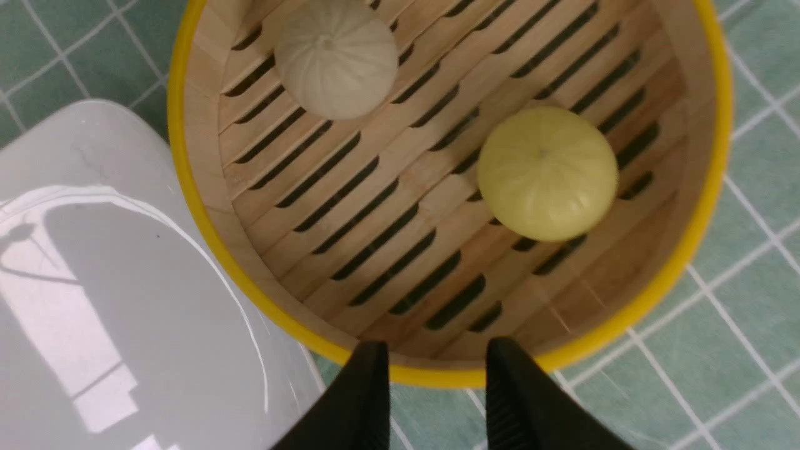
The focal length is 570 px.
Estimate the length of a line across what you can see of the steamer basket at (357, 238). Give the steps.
True size ≈ 21.1 cm
Edge pixels: (184, 193), (717, 193)
Apparent size = 717 − 184 = 533 px
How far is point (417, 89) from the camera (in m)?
0.269
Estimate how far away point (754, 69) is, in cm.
28.9
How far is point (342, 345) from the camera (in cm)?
22.5
